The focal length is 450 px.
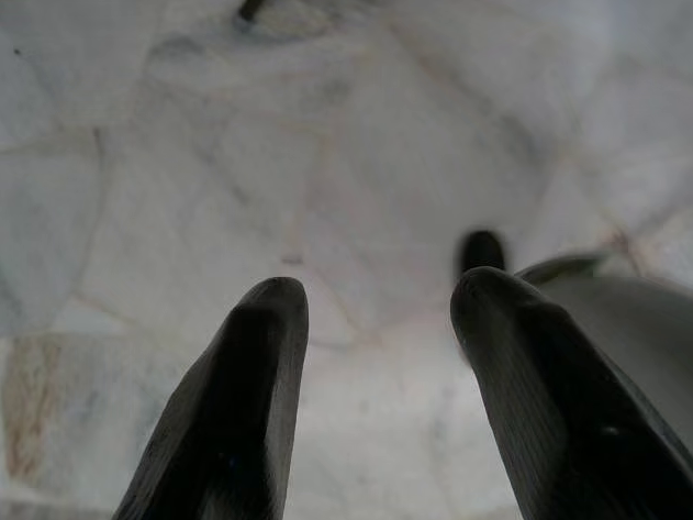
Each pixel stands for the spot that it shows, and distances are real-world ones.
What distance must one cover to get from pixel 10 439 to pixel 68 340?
0.234 meters

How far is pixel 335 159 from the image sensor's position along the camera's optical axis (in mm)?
666

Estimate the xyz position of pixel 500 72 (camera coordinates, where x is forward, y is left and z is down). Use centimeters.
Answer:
(61.8, -21.7, -26.6)

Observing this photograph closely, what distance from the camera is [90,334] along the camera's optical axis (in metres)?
0.779

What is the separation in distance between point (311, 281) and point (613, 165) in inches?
18.16

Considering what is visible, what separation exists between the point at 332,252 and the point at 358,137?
0.576 ft

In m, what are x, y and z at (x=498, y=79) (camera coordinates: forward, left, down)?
(0.619, -0.214, -0.255)

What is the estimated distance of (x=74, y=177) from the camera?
2.652ft

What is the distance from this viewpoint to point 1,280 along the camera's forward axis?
2.709 feet

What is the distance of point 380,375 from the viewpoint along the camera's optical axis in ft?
2.253

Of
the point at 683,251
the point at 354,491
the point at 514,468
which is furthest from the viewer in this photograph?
the point at 354,491

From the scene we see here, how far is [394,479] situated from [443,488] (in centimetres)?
7.6

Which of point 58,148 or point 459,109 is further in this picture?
point 58,148

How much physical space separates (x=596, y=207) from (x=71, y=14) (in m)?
0.983

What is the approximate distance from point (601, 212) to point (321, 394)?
493 mm

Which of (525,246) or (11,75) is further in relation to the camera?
(11,75)

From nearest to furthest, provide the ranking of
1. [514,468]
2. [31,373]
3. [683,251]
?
[514,468] → [683,251] → [31,373]

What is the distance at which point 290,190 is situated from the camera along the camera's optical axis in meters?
0.681

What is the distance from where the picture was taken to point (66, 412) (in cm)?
79.8

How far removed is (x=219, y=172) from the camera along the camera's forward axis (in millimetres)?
702

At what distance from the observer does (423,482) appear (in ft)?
2.274

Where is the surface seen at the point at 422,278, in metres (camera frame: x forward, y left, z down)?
(0.661, -0.112, 0.027)

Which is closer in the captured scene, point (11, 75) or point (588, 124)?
point (588, 124)
